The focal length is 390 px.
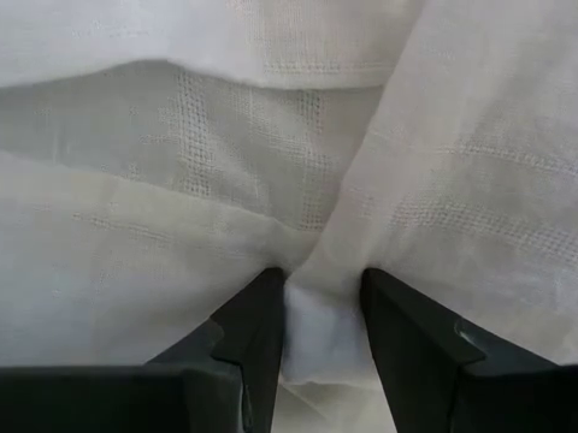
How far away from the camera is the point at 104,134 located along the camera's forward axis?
10.1 cm

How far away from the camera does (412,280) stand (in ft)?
0.347

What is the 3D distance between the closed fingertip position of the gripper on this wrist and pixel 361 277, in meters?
0.012

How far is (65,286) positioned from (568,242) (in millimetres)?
135

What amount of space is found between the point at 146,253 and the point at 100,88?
0.144ft

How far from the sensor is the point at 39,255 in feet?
0.349

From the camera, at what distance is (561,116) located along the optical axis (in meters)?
0.094

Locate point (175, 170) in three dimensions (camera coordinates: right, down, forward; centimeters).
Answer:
(-3.0, -1.2, 10.2)

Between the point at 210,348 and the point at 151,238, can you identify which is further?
the point at 151,238

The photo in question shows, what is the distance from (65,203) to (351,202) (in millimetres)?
75

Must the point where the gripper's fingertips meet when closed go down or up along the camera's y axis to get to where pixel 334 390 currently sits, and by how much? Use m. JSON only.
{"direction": "down", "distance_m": 0.032}

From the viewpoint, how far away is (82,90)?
3.83 inches

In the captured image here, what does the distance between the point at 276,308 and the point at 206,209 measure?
0.034 meters

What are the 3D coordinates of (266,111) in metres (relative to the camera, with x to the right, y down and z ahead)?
(-0.006, -0.026, 0.097)

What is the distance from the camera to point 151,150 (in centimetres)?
10.1

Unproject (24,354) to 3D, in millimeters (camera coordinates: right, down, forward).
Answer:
(-78, 40, 112)

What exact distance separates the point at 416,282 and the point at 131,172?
82 mm

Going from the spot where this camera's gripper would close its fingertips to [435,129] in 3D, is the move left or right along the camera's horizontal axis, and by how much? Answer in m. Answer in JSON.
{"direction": "right", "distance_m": 0.027}

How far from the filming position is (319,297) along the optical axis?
106 mm

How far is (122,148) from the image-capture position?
102mm

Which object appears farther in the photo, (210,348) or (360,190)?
(360,190)

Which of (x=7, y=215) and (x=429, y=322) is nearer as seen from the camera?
(x=429, y=322)

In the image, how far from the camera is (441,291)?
105 mm

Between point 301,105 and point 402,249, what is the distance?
0.046m

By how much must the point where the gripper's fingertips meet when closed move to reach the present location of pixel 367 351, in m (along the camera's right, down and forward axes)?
(0.013, 0.018, 0.001)
